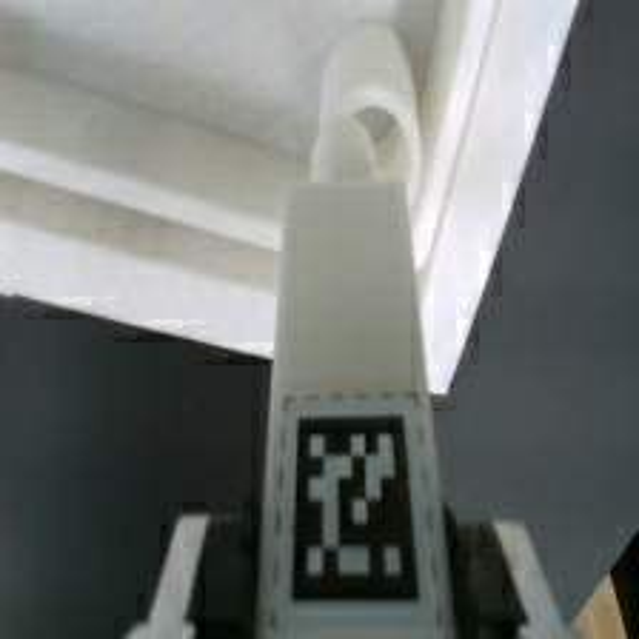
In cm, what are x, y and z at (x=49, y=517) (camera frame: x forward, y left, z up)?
(28.4, 17.2, -7.2)

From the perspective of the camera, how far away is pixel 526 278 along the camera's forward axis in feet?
0.652

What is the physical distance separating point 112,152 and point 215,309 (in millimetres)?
47

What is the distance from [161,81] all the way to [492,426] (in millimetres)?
184

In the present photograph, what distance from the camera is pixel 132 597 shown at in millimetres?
320

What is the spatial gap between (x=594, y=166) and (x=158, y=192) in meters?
0.164

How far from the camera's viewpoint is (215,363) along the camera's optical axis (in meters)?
0.226

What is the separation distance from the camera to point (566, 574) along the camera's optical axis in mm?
294

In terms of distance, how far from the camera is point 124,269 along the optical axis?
166mm

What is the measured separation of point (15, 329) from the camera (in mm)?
219

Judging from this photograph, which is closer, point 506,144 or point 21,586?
point 506,144

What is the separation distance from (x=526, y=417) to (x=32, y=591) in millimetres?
334

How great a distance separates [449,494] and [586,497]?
0.078 meters

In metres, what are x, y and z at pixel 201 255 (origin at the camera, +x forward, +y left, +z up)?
(0.168, 0.046, 0.012)

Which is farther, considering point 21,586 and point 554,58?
point 21,586

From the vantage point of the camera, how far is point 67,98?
16.3 centimetres

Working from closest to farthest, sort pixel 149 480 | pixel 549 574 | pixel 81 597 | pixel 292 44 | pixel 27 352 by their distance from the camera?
pixel 292 44, pixel 27 352, pixel 149 480, pixel 549 574, pixel 81 597

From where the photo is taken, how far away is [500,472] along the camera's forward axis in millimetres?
253

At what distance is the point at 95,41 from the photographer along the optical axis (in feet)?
0.526

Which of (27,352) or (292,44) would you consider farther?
(27,352)

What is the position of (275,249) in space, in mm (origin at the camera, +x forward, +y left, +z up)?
(172, 19, 14)

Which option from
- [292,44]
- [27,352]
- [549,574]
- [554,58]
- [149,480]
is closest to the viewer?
[554,58]
